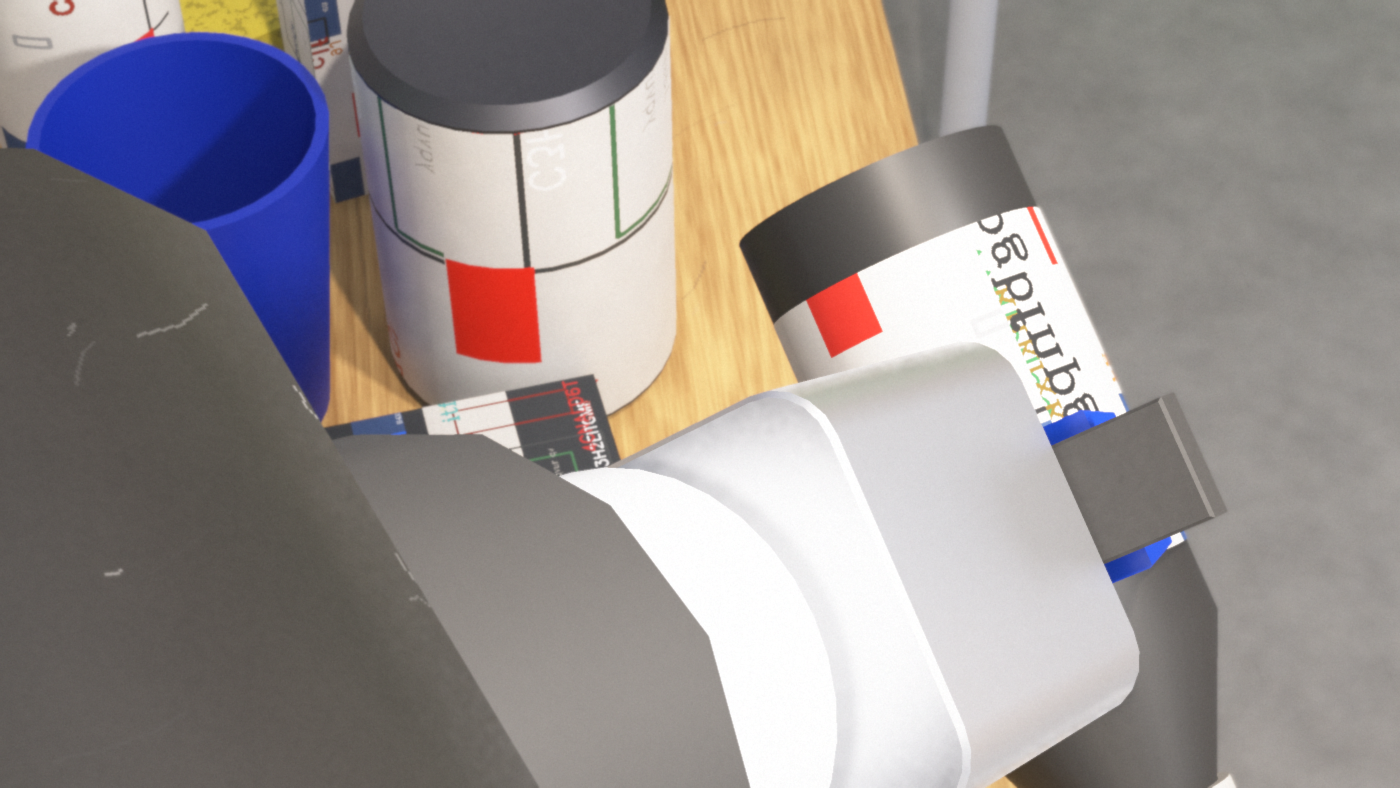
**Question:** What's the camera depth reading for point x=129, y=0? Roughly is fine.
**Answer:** 64 cm

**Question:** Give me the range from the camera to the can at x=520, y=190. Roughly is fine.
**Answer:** 59 cm

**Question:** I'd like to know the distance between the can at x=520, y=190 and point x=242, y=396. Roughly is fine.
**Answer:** 35 cm

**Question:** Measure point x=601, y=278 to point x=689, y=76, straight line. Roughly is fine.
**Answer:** 14 cm

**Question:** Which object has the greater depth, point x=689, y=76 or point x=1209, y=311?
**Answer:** Point x=1209, y=311

